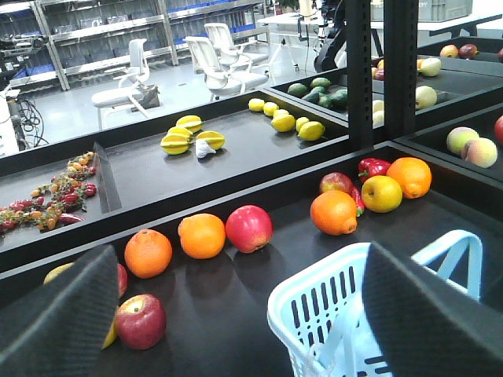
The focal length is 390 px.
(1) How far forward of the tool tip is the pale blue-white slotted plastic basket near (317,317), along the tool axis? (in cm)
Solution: 31.0 cm
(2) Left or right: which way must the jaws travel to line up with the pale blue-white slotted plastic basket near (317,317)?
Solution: right
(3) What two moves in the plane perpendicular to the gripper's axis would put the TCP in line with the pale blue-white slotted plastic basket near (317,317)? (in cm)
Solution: right: 10.3 cm, then down: 30.3 cm
